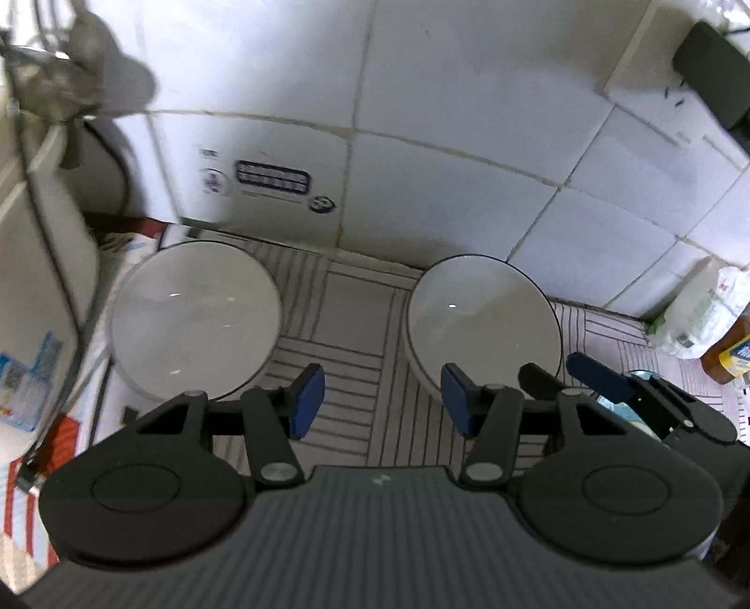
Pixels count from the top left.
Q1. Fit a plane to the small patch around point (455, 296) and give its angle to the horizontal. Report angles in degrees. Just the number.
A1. 48

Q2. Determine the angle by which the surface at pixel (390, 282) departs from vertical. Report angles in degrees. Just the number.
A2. 90

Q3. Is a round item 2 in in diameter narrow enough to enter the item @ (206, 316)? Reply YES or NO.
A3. YES

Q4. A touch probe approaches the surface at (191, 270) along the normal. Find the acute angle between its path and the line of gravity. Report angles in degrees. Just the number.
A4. 38

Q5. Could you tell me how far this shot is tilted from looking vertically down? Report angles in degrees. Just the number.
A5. 29

